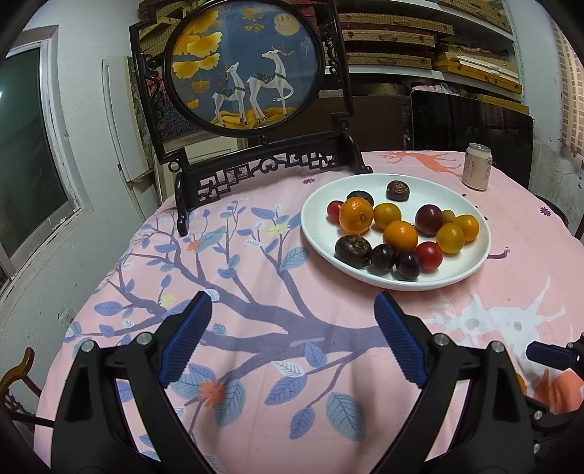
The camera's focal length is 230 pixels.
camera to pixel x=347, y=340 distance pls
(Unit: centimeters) ~17.1 centimeters.
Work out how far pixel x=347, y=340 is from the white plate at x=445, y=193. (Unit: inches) ~11.1 inches.
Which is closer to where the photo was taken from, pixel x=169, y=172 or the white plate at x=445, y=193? The white plate at x=445, y=193.
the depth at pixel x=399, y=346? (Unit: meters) ~0.079 meters.
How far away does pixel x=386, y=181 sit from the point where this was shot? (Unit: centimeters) ~36.0 centimeters.
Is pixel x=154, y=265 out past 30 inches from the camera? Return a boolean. False
